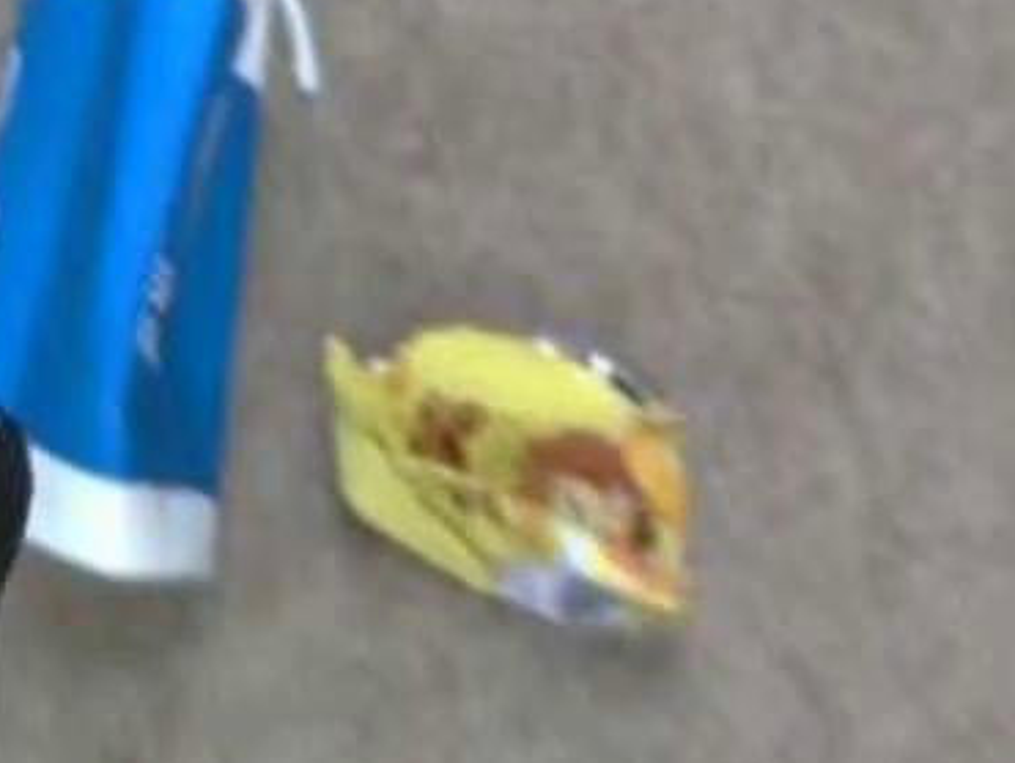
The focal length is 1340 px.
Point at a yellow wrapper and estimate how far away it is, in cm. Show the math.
Location: (517, 462)
Edge pixels: (338, 477), (684, 477)
Apparent span = 684 - 338 = 346 px
Actual span ≈ 9.3 cm
Depth = focal length * actual span / apparent span = 1340 * 9.3 / 346 = 36.0 cm
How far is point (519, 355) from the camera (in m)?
0.341
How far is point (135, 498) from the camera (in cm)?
27.6
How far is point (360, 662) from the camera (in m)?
0.335
